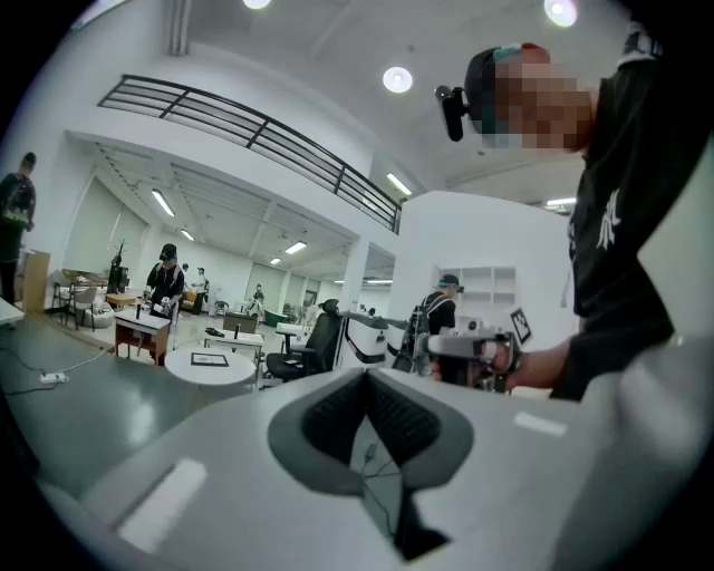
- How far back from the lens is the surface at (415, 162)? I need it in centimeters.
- About 405.9 centimeters.
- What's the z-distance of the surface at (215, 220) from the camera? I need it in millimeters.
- About 3388 millimeters.
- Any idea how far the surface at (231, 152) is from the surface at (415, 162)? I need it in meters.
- About 4.459 meters.
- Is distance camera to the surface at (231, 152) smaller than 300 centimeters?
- Yes.
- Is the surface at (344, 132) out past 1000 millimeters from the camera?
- Yes.
